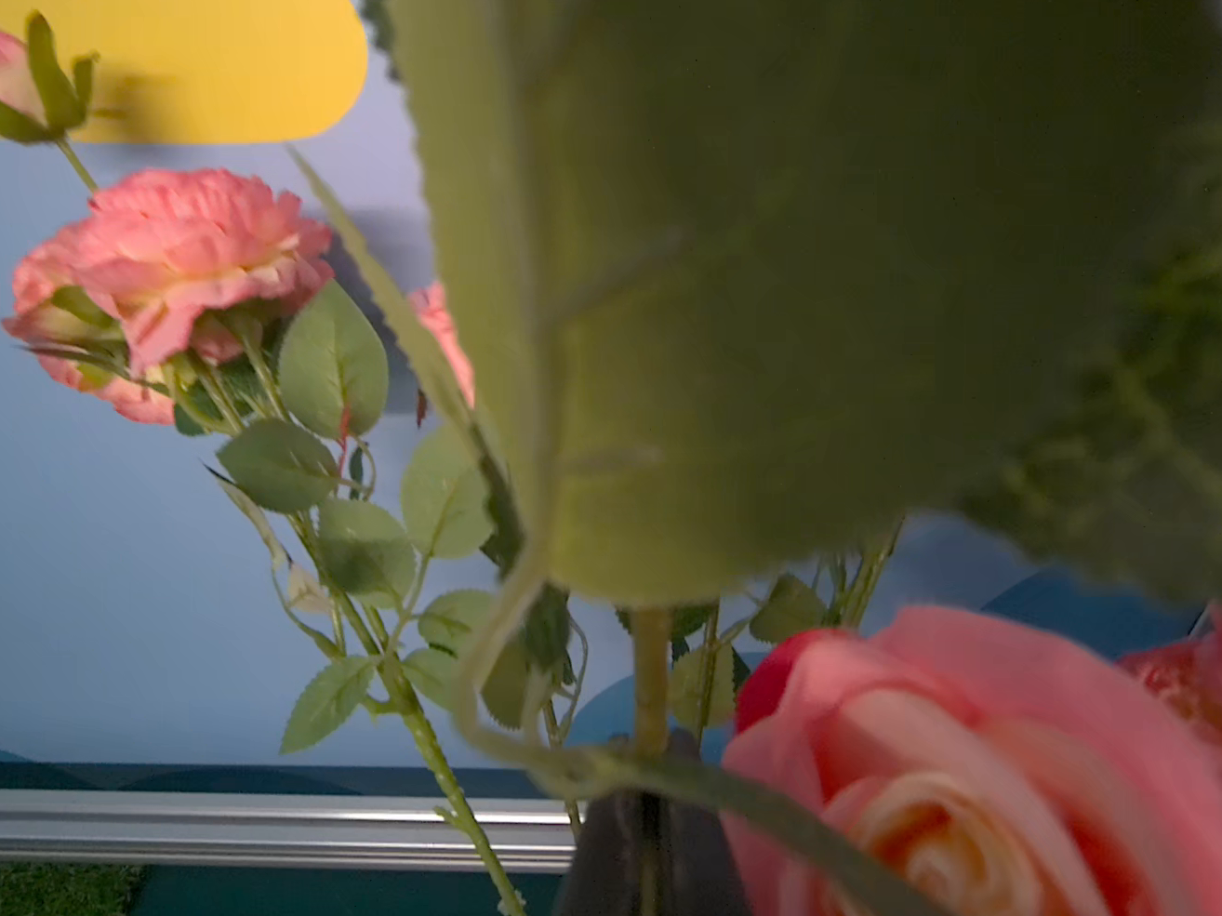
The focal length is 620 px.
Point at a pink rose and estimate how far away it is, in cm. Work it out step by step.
Location: (187, 244)
Endpoints: (168, 171), (224, 309)
Apparent span = √((224 - 168)² + (309 - 171)²) = 149 px
Actual span ≈ 4.4 cm
Distance from the camera = focal length · actual span / apparent span = 620 · 4.4 / 149 = 18.3 cm
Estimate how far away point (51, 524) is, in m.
0.377
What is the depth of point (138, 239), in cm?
18.5
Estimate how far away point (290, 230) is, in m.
0.202
